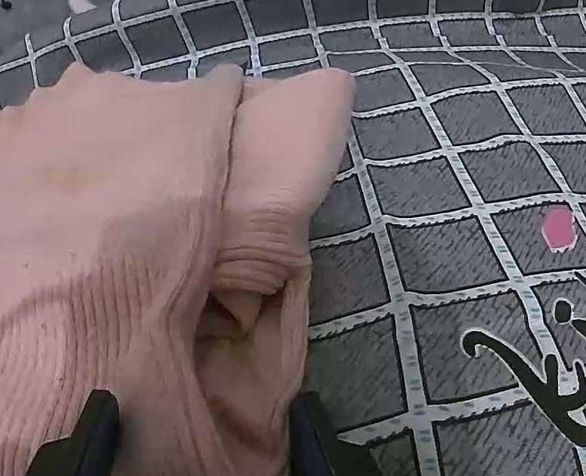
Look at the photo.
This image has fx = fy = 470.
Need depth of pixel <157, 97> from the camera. 24.2cm
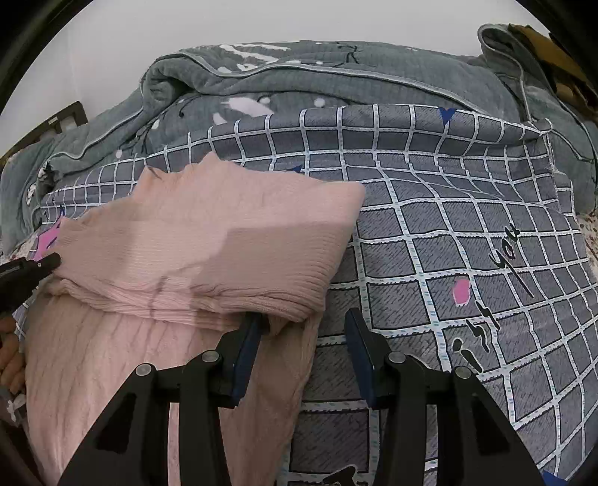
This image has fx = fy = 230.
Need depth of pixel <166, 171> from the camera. 29.0cm
